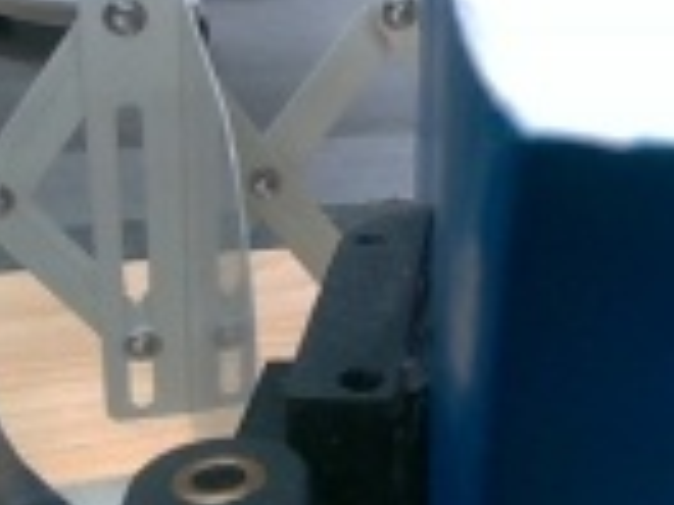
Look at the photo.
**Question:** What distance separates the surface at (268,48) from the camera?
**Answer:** 207 centimetres

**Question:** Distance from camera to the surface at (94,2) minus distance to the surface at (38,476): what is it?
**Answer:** -5 centimetres

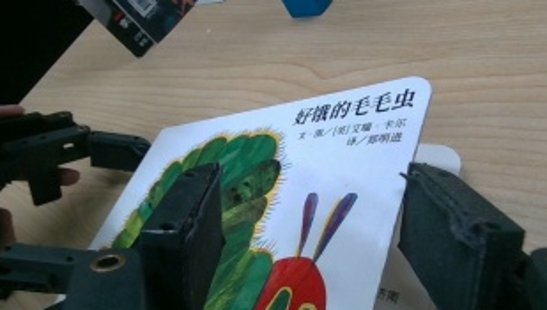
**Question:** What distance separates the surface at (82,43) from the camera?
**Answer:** 52 centimetres

